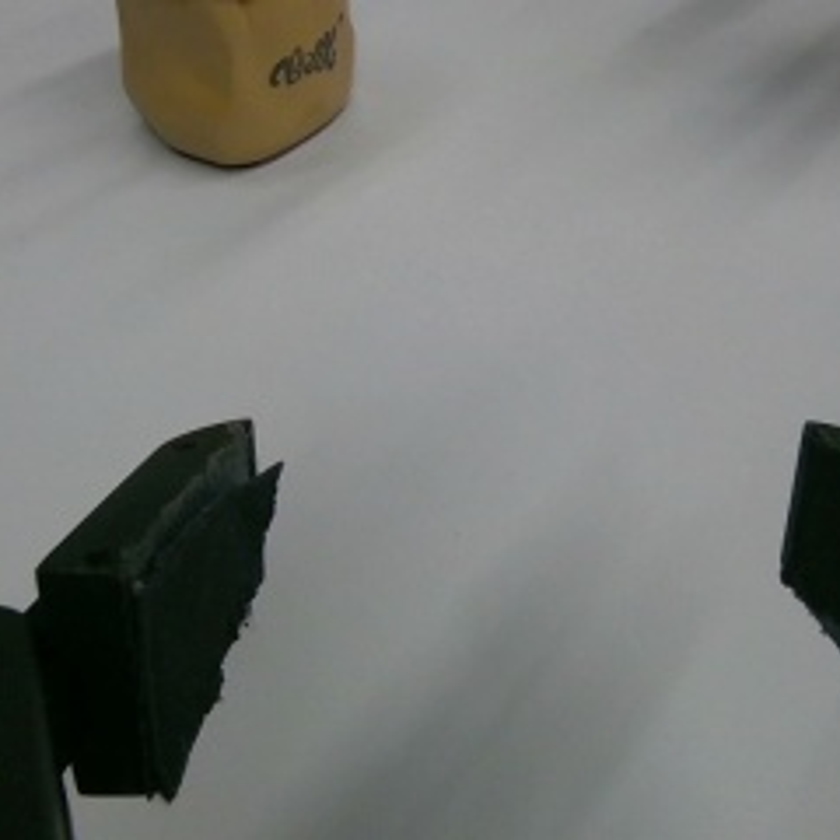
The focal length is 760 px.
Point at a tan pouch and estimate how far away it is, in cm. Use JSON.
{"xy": [239, 64], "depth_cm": 24.3}
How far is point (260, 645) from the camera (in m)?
0.179
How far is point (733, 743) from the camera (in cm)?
17.5
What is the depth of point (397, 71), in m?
0.321
